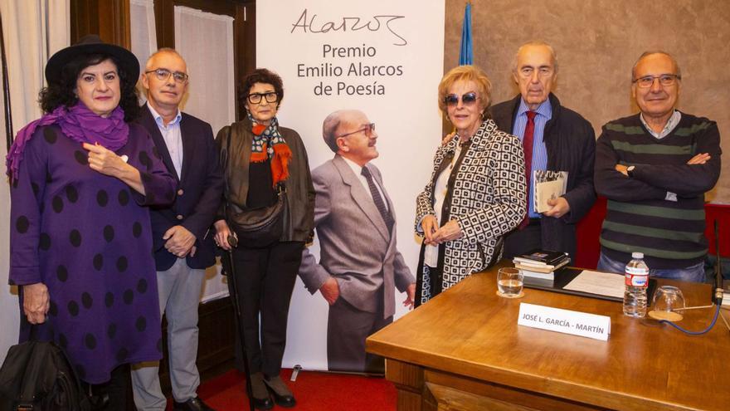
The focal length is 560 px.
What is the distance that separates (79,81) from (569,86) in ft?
9.66

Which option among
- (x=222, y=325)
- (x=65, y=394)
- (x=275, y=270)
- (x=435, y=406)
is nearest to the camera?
(x=435, y=406)

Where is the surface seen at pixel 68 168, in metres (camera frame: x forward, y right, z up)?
(2.08, -1.10, 0.14)

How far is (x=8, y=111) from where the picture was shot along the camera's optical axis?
2438 millimetres

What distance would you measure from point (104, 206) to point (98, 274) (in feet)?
0.85

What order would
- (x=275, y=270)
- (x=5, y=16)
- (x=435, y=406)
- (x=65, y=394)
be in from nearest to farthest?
1. (x=435, y=406)
2. (x=65, y=394)
3. (x=5, y=16)
4. (x=275, y=270)

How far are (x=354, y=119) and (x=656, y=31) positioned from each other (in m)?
2.00

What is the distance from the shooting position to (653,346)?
57.5 inches

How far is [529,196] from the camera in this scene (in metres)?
2.61

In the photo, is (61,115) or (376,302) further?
(376,302)

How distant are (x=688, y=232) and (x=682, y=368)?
4.04 ft

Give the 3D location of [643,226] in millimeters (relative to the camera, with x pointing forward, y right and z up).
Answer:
(2402, 1196, -89)

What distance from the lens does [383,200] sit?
325 centimetres

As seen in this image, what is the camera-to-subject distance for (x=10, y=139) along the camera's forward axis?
245 centimetres

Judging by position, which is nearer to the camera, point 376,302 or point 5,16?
point 5,16

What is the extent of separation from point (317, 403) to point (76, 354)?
1.39 metres

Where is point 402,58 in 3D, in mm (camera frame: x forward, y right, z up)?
(3162, 214, 831)

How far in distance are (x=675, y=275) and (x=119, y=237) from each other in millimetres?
2288

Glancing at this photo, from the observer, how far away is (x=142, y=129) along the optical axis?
2.40 m

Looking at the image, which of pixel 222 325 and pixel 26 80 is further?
pixel 222 325

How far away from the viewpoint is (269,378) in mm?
3127

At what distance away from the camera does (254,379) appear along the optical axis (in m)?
3.09

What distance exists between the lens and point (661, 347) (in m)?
1.46
